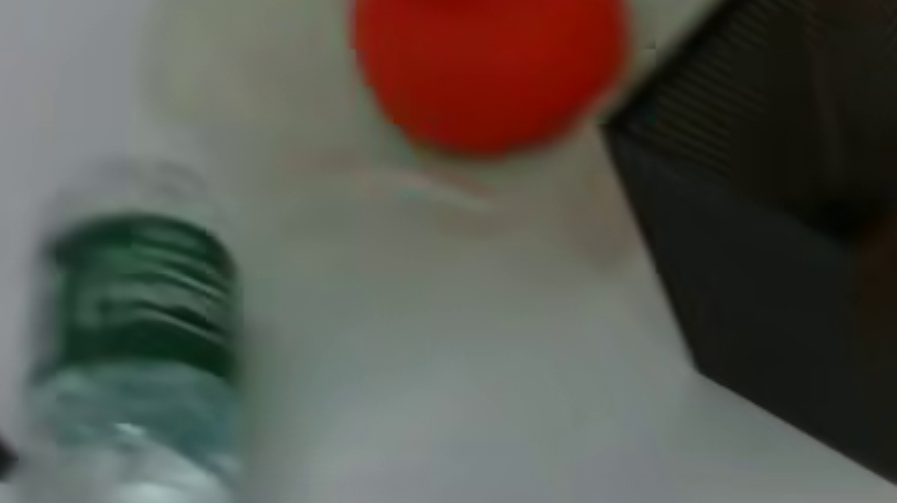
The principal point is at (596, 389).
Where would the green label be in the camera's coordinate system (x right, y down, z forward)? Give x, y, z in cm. (-12.9, -2.9, 40.5)
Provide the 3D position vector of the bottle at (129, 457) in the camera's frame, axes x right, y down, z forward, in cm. (-12.5, 1.8, 38.3)
